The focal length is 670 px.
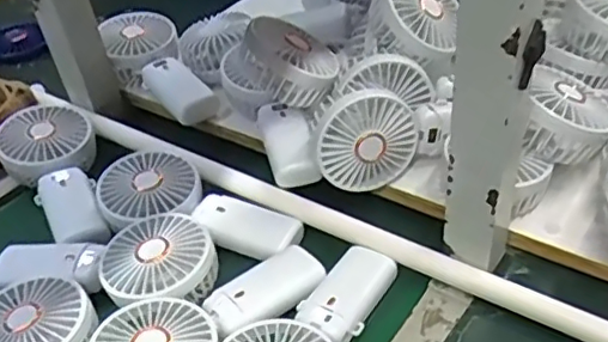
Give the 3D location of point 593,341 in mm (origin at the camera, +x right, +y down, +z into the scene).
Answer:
(203, 120, 452)

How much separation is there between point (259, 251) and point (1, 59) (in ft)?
1.584

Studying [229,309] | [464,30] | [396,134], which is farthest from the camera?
[396,134]

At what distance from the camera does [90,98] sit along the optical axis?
2.295 ft

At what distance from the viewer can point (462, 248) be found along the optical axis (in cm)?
50.3

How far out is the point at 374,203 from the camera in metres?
0.584

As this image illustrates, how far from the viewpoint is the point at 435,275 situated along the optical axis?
51.2cm

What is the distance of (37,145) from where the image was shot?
0.650 meters

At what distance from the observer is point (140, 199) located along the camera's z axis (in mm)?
586

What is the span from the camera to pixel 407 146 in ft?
1.850

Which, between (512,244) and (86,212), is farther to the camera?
(86,212)

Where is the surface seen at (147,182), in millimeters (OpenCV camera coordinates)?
(-134, 11, 591)

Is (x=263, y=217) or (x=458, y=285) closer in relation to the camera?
(x=458, y=285)

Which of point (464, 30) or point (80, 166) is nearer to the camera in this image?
point (464, 30)

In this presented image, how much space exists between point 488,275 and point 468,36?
195mm

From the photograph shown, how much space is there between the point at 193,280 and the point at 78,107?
0.292 meters

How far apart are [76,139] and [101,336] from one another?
25.5cm

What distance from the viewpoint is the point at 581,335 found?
17.95 inches

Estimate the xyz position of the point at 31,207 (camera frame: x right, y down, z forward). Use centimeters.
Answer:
(-24.2, 3.4, 61.4)

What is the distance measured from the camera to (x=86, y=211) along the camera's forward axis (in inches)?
23.74

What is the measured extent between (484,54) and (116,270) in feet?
1.042

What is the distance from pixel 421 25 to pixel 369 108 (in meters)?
0.108

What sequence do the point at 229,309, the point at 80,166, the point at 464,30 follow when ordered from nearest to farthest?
the point at 464,30 < the point at 229,309 < the point at 80,166
